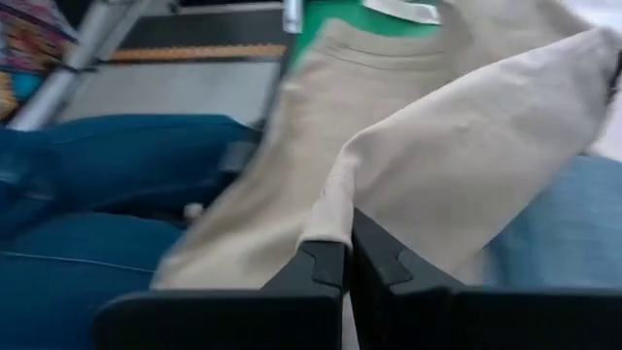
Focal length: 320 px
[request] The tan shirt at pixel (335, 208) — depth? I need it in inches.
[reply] ~4in
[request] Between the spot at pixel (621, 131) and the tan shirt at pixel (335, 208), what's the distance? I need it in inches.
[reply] ~17in
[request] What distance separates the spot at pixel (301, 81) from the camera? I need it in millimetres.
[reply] ~448mm
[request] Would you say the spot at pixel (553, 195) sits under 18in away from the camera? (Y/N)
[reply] Y
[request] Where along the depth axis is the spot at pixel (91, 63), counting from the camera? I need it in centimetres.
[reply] ~209cm
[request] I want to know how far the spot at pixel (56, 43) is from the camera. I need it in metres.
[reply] ~2.01m
